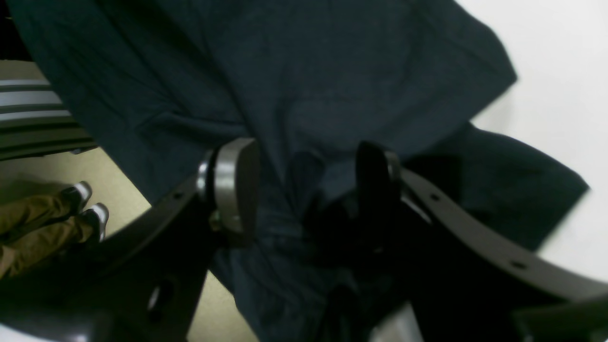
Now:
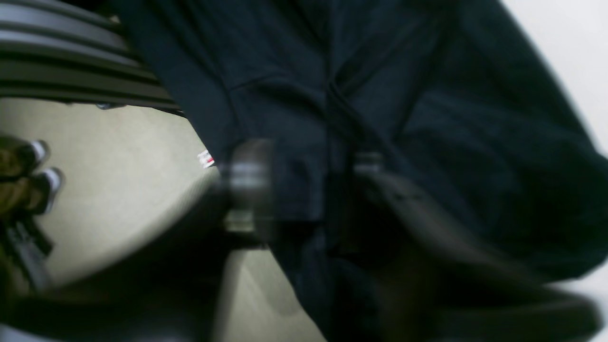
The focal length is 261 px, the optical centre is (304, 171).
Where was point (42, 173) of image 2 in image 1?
[89, 210]
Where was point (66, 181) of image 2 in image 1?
[109, 213]
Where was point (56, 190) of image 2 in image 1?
[104, 222]
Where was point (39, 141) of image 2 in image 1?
[81, 183]
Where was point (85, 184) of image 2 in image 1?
[124, 213]
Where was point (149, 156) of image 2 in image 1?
hidden
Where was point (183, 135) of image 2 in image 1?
hidden
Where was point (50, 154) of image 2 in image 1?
[92, 192]
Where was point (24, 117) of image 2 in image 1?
[67, 163]
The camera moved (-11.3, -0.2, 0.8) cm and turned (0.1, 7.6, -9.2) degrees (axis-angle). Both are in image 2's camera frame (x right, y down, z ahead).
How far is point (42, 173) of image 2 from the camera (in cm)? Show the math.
In image 1: (89, 210)
Lens distortion: small
Corrected for the turn = (89, 210) rotated by (-0.1, -7.6, 9.2) degrees = (19, 173)
Parallax in x = 19 - 42 = -23 px
Pixels from centre = 19 - 304 = -285 px
Depth = (focal length * move right - pixels from centre * move ahead) / parallax = (261 * (-11.3) - (-285) * 0.8) / (-23) = (-2949.3 - (-228)) / (-23) = -2721.3 / (-23) = 118.3 cm
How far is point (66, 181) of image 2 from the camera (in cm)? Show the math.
In image 1: (109, 213)
Lens distortion: small
Corrected for the turn = (109, 213) rotated by (-0.1, -7.6, 9.2) degrees = (44, 180)
Parallax in x = 44 - 66 = -22 px
Pixels from centre = 44 - 304 = -260 px
Depth = (focal length * move right - pixels from centre * move ahead) / parallax = (261 * (-11.3) - (-260) * 0.8) / (-22) = (-2949.3 - (-208)) / (-22) = -2741.3 / (-22) = 124.6 cm
